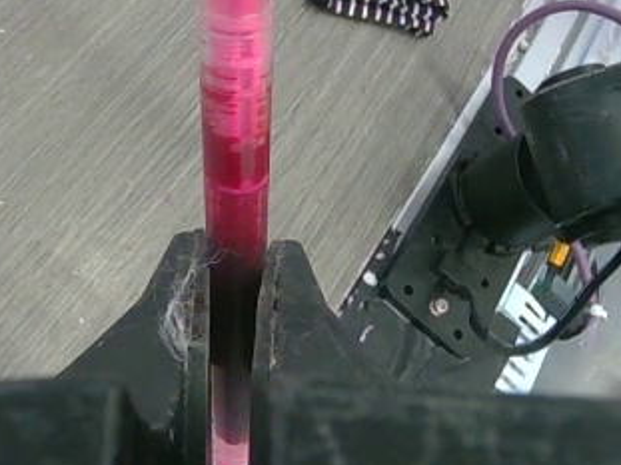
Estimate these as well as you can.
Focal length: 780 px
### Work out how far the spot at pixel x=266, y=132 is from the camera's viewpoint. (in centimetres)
About 11 cm.

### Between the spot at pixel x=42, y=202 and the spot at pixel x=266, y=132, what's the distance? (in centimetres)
About 30 cm.

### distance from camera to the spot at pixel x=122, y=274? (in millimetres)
About 390 mm.

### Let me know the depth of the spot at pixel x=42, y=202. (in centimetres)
About 38 cm.

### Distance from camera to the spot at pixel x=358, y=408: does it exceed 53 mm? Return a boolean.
False

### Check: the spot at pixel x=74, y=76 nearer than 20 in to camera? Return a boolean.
True

